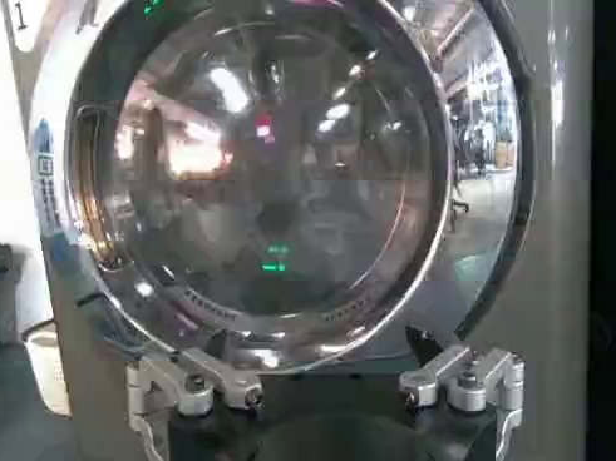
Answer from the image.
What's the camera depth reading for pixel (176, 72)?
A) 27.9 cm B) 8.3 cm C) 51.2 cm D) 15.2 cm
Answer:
C
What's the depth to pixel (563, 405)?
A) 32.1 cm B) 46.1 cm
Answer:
B
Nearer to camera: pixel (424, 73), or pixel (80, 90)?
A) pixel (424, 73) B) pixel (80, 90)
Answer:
A
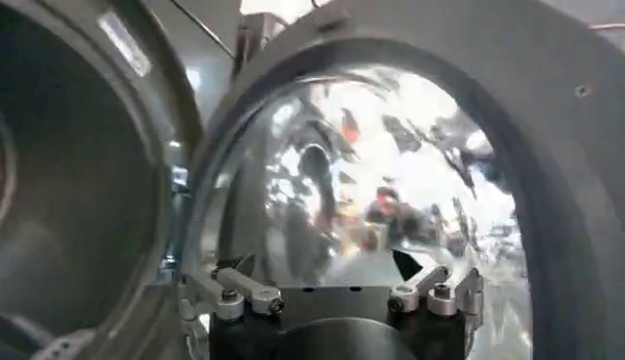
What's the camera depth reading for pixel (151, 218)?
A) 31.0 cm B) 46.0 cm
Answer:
B
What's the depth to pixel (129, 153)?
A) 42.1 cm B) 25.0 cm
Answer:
A
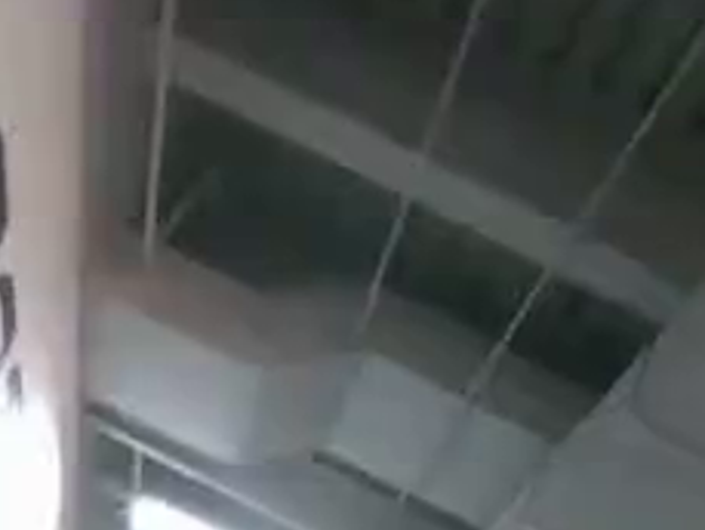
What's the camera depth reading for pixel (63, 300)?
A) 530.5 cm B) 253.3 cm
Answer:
A
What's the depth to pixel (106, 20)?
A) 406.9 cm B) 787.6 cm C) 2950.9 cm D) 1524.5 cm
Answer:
A
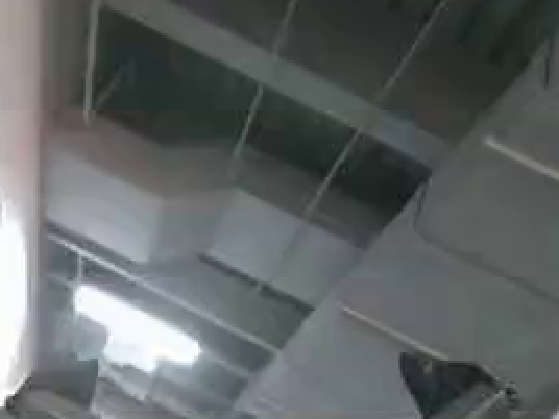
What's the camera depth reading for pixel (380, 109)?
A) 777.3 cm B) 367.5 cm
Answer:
B
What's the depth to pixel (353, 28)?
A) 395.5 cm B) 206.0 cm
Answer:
A
